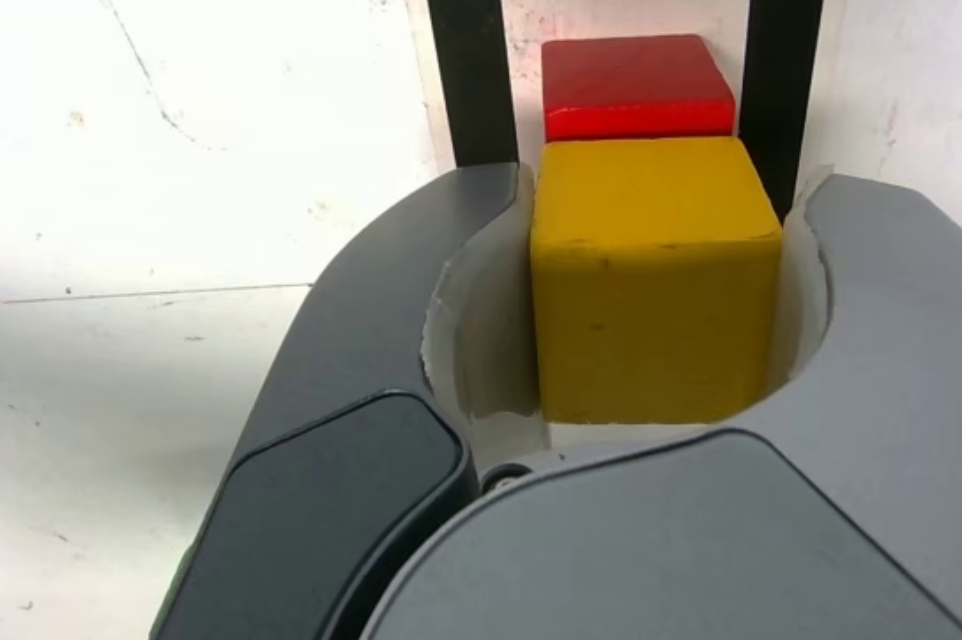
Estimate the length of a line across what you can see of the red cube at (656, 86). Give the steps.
Actual size ≈ 3.9 cm
Edges: (544, 90), (727, 84)
Size in the image = √((727 − 544)² + (90 − 84)²) = 183 px
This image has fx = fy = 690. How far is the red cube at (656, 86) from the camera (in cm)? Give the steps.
Depth = focal length × actual size ÷ size in the image = 690 × 3.9 ÷ 183 = 14.7 cm
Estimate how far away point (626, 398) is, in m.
0.12
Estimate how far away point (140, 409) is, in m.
0.26
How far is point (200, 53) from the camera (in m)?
0.18
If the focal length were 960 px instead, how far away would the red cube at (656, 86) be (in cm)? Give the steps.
Depth = focal length × actual size ÷ size in the image = 960 × 3.9 ÷ 183 = 20.5 cm
